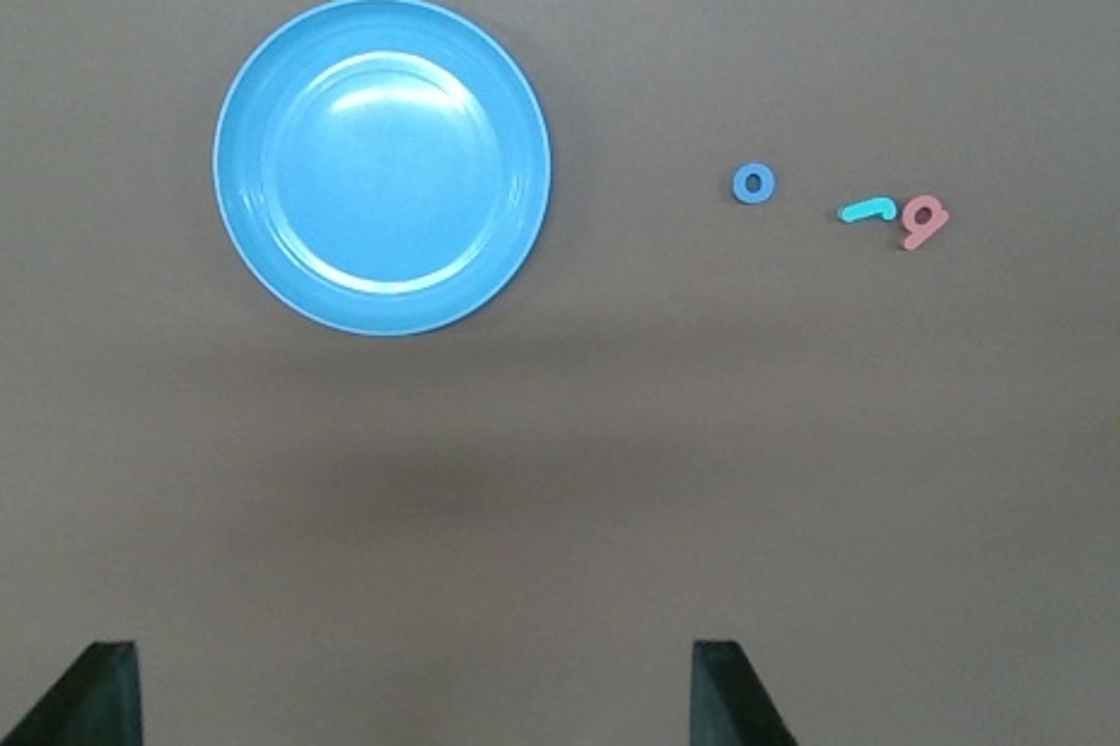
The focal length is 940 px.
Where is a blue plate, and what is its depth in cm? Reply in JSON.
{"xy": [385, 165], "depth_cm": 56.6}
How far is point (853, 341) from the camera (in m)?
0.59
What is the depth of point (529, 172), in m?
0.55
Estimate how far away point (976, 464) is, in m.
0.60
